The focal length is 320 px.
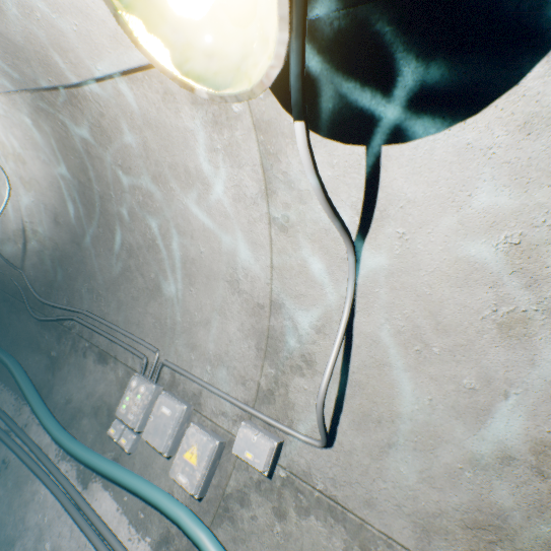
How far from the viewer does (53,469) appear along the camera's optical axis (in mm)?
2767

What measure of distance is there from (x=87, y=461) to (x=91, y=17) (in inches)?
121

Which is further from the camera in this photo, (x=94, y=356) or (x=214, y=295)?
(x=94, y=356)

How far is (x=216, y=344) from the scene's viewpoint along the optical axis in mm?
2513

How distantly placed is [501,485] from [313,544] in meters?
1.08

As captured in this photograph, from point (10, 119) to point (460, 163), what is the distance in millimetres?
3821

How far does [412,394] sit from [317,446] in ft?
2.22

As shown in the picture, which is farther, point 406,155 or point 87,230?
point 87,230

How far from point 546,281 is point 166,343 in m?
2.59

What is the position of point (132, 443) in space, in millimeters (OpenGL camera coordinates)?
(-1210, -1425, -2605)

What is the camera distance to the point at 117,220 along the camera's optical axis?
118 inches

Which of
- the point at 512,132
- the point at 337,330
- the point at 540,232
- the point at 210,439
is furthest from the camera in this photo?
the point at 210,439

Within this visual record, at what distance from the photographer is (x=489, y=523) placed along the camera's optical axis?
1.54 m

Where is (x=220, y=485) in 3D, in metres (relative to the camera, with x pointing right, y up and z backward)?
(-0.39, -1.50, -2.22)

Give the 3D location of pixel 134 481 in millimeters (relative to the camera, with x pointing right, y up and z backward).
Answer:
(-1087, -1587, -2361)

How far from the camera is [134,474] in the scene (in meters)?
2.42

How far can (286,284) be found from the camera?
2073mm

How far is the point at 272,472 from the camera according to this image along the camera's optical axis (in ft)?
6.81

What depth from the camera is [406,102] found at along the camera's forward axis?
1271 millimetres

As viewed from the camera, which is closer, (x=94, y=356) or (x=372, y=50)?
(x=372, y=50)

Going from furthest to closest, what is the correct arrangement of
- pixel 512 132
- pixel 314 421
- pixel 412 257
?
pixel 314 421, pixel 412 257, pixel 512 132

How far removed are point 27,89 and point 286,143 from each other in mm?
2117

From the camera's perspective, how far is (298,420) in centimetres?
209
